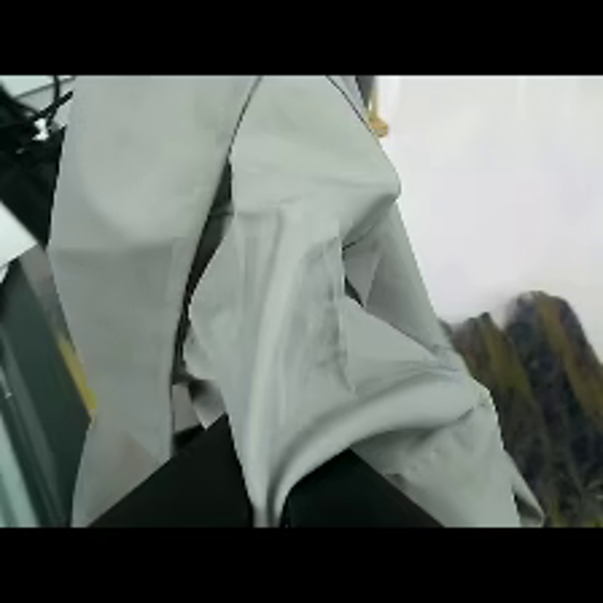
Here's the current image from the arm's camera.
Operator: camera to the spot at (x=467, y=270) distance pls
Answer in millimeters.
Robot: Close to 618 millimeters.
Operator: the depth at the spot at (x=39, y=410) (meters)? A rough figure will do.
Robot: 0.57 meters, roughly.
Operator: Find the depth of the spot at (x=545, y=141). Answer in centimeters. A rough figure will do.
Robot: Roughly 68 centimeters.
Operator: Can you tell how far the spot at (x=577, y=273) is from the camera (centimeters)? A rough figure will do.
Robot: The depth is 60 centimeters.
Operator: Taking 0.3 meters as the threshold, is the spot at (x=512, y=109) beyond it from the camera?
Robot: yes
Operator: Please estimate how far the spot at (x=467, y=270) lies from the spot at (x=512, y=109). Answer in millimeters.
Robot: 233 millimeters or so.
